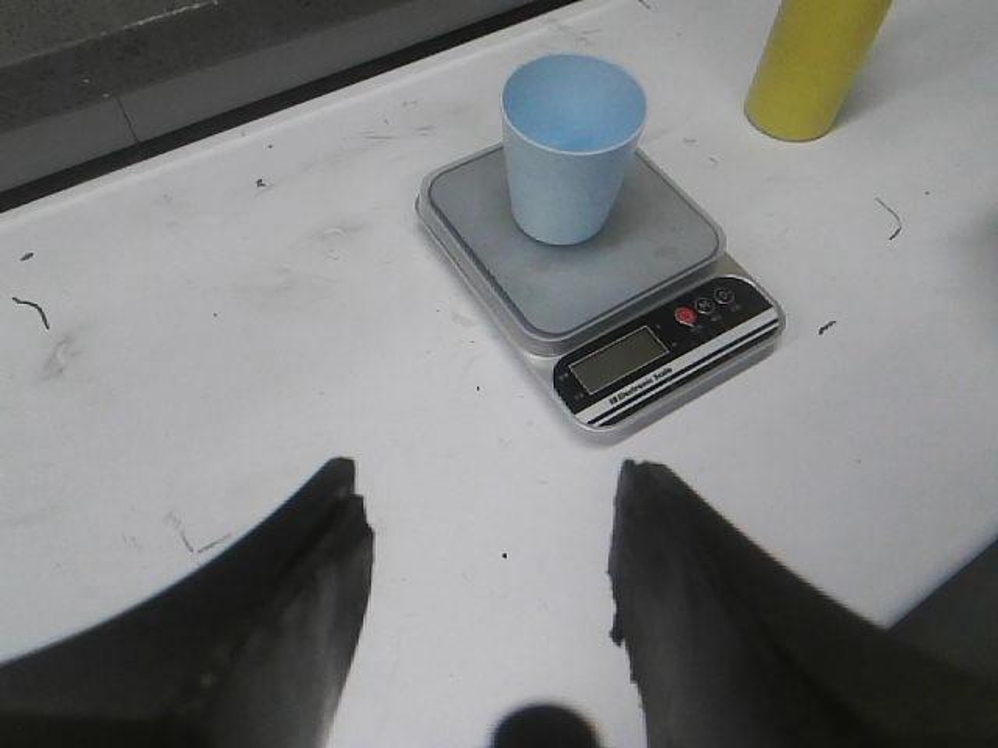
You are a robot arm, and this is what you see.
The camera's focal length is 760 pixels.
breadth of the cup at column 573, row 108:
0.066 m
